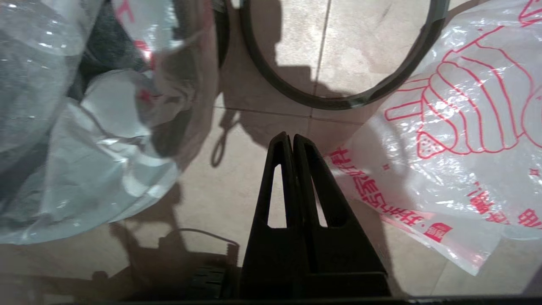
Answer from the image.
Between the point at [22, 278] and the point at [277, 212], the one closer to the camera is the point at [277, 212].
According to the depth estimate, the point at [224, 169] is 45.2cm from the camera.
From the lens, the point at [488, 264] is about 52.1cm away.
